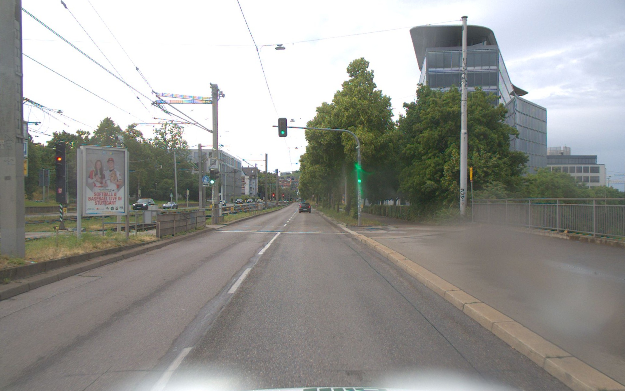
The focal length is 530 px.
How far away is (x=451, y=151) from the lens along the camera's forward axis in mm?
30992

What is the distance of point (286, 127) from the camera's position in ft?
101

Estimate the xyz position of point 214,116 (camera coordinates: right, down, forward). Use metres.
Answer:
(-6.24, -4.37, 31.63)

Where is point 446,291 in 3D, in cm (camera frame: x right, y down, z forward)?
(202, 148, 825)

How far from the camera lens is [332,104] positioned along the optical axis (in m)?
47.6

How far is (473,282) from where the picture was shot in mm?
8840

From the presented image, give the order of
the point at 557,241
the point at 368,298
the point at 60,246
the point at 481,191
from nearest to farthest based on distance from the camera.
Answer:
the point at 368,298, the point at 60,246, the point at 557,241, the point at 481,191

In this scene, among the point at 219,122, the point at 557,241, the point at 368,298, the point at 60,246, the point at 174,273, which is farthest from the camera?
the point at 219,122

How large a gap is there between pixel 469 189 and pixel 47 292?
25804 mm

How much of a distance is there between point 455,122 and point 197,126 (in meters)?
15.9

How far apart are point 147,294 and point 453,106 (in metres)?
27.0

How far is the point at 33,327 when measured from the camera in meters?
6.22

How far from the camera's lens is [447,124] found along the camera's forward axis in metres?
32.5

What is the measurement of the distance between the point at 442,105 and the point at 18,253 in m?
27.4

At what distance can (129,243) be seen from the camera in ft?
48.9

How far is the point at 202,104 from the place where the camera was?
106ft

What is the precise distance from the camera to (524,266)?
11.1 meters

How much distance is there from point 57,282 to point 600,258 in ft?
38.7

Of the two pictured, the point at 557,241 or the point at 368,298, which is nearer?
the point at 368,298

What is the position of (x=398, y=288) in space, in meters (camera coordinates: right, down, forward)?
(1.40, 1.57, 9.01)

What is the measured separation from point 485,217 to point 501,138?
25.5ft

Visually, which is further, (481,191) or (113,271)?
(481,191)

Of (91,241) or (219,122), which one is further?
(219,122)
